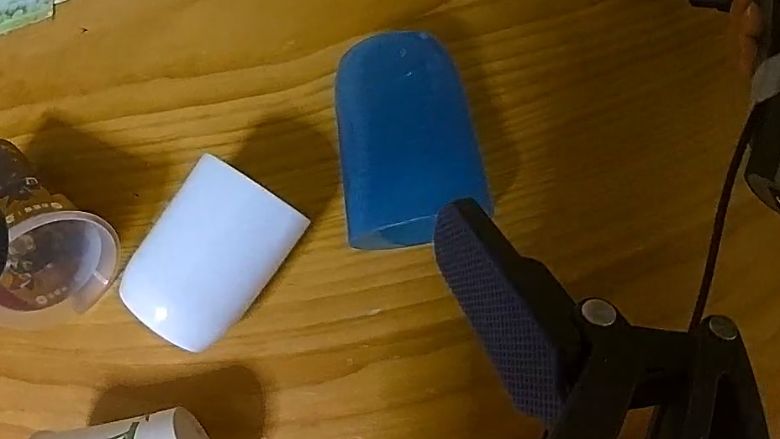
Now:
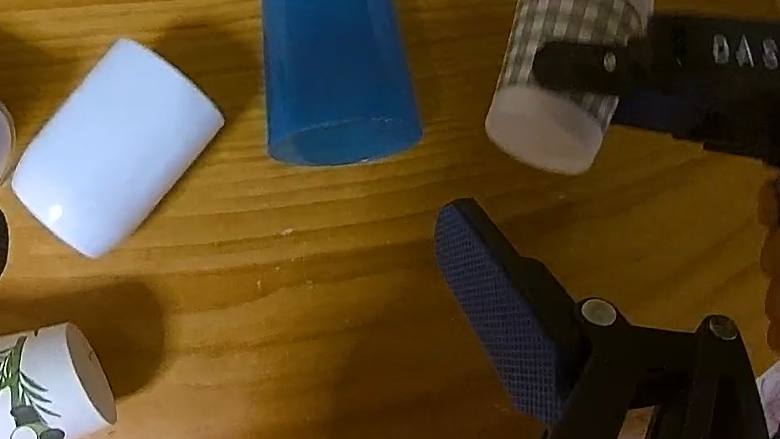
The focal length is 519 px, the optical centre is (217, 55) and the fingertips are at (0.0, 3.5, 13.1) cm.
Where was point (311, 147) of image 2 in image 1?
[389, 235]
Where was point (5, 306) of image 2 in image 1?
[118, 392]
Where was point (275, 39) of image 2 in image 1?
[348, 130]
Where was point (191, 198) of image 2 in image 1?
[285, 287]
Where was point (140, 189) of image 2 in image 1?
[234, 286]
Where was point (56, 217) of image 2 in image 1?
[161, 318]
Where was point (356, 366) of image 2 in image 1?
[439, 429]
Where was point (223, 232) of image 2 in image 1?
[315, 316]
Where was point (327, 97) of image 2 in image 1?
[398, 183]
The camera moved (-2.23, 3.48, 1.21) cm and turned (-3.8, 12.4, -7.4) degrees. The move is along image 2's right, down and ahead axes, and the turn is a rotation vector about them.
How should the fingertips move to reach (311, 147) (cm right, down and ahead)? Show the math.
In image 1: (389, 235)
Lens distortion: too large to triangulate
Depth: about 23.0 cm
Right of the camera: about 4.3 cm
Down from the camera: about 4.2 cm
From the fingertips = (right, down, depth) - fingertips = (4.3, 4.2, 23.0) - (0.0, 3.5, 13.1) = (4.3, 0.7, 9.9) cm
Between the fingers? no
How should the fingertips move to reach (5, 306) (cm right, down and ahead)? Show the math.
In image 1: (118, 392)
Lens distortion: too large to triangulate
Depth: about 22.9 cm
Right of the camera: about -11.0 cm
Down from the camera: about 13.0 cm
From the fingertips = (right, down, depth) - fingertips = (-11.0, 13.0, 22.9) - (0.0, 3.5, 13.1) = (-11.0, 9.5, 9.8) cm
Between the fingers? no
